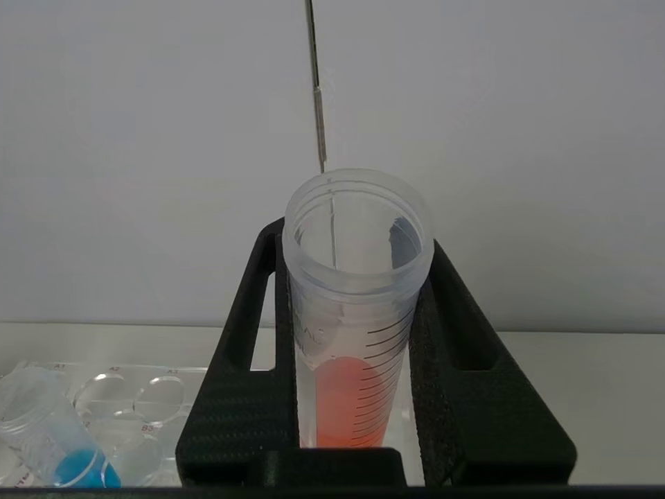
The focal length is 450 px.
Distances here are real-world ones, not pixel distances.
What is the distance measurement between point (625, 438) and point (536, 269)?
0.123 m

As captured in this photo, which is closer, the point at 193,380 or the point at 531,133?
the point at 531,133

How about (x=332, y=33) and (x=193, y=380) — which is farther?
(x=193, y=380)

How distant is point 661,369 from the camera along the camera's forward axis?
34.8 centimetres

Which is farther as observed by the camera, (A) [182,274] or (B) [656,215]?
(A) [182,274]

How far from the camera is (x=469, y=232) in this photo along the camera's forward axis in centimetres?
32.1

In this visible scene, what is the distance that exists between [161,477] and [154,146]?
0.719 ft

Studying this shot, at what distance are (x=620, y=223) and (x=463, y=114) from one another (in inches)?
5.47

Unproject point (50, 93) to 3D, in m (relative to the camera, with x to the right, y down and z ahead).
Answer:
(-0.179, -0.099, 0.272)

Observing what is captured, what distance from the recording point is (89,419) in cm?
32.4

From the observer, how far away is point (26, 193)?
0.322 m

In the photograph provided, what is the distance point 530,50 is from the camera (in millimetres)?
244

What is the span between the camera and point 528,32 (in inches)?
9.41

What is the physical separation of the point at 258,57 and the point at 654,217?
0.275m

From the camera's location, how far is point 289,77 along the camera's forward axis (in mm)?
259

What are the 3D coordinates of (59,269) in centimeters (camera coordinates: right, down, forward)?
(-23.3, 1.8, 36.8)

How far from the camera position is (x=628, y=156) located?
0.280 meters
